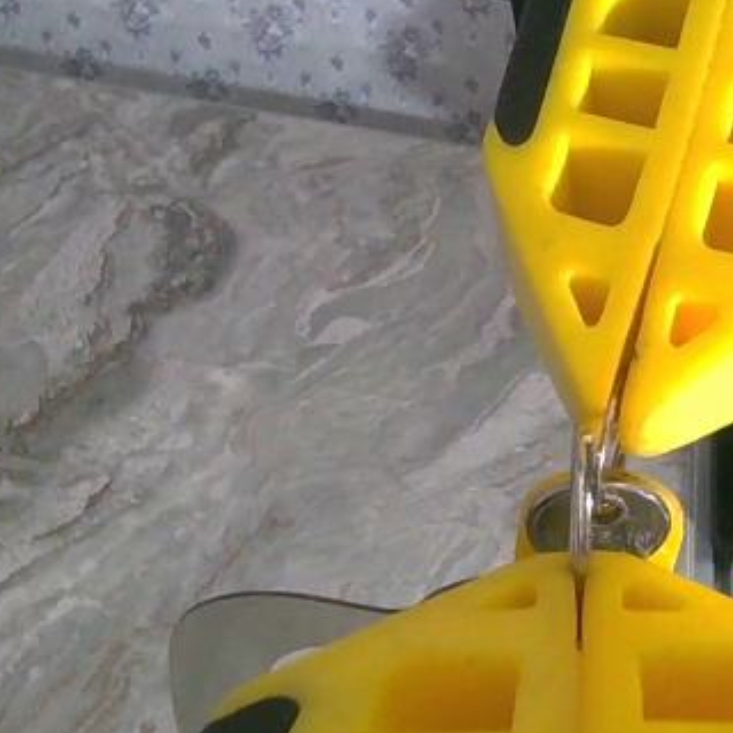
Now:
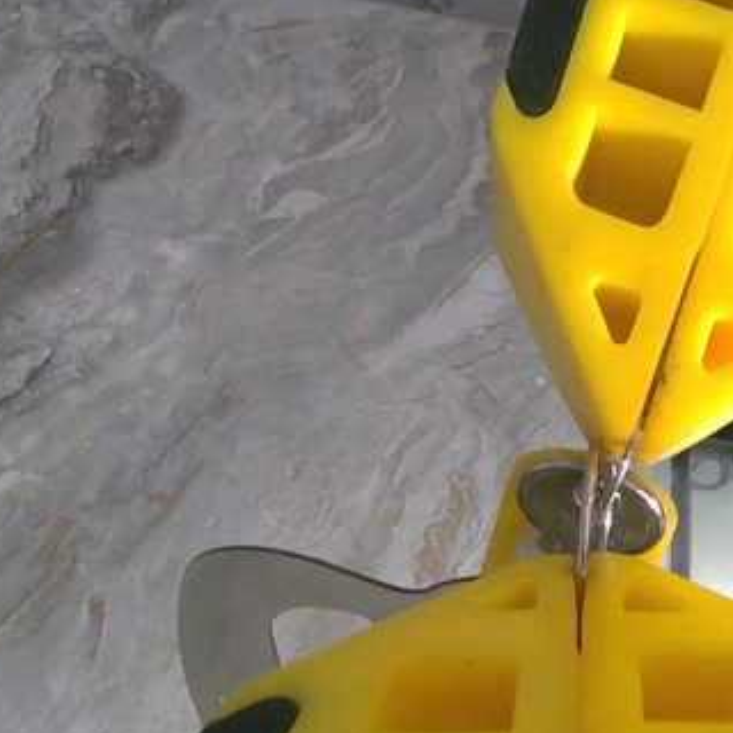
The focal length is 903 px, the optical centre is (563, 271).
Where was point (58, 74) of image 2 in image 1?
[121, 216]
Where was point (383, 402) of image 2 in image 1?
[426, 521]
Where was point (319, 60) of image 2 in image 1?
[362, 194]
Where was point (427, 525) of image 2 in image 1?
hidden
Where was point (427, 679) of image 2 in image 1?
on the gripper
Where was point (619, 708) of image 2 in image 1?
on the gripper
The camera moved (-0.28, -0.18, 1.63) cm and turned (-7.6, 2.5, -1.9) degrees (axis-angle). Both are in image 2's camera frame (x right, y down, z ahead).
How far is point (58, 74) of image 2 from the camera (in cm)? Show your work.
Same point in image 1: (121, 216)
Lens distortion: small
With the camera's turn undone = (121, 216) rotated by (7.6, -2.5, 1.9) degrees = (66, 75)
Disparity in x = 66 - 58 = 8 px, too small to triangulate
Estimated depth ≈ 53.2 cm
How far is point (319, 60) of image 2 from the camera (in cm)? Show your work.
Same point in image 1: (362, 194)
Lens distortion: small
With the camera's turn undone = (362, 194) rotated by (7.6, -2.5, 1.9) degrees = (320, 62)
Disparity in y = 62 - 60 = 2 px, too small to triangulate
Estimated depth ≈ 58.9 cm
